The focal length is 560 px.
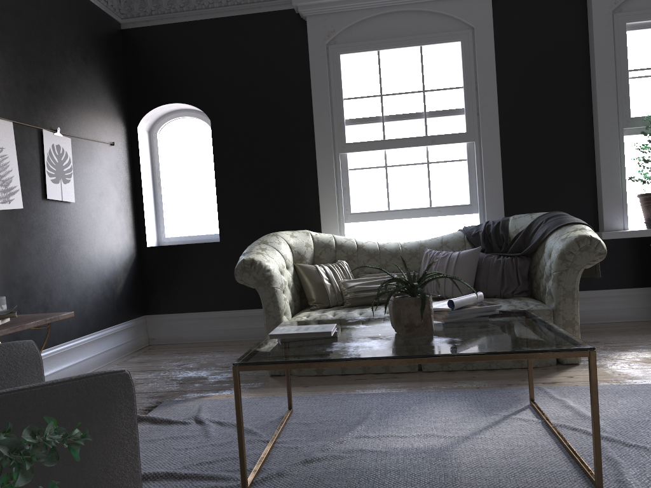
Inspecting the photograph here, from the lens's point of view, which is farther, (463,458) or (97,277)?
(97,277)

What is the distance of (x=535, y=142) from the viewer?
567cm

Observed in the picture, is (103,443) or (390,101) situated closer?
(103,443)

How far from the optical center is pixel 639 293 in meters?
5.60

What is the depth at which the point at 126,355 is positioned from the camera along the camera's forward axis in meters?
5.68

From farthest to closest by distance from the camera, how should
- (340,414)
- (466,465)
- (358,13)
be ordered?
(358,13), (340,414), (466,465)

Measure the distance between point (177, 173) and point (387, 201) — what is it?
2458mm

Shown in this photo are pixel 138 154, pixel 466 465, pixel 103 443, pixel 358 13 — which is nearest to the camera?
pixel 103 443

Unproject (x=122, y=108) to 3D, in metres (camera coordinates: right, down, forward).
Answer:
(-2.18, -1.57, 6.04)

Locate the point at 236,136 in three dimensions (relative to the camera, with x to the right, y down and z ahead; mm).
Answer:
(-957, -1268, 6037)

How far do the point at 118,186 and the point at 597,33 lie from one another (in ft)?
16.4

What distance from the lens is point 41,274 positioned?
14.7 ft

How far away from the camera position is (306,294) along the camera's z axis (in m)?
4.87

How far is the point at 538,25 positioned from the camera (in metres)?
5.62

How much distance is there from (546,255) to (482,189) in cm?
143

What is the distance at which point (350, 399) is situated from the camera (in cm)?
361

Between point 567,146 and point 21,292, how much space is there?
16.7 ft

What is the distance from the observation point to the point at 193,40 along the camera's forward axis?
605cm

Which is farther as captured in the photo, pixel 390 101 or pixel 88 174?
pixel 390 101

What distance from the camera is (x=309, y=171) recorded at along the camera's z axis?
5.96m

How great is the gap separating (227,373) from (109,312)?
5.36 feet

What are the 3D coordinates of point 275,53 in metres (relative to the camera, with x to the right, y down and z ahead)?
(-0.53, -2.13, 5.95)

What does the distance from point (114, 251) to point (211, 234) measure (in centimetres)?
116
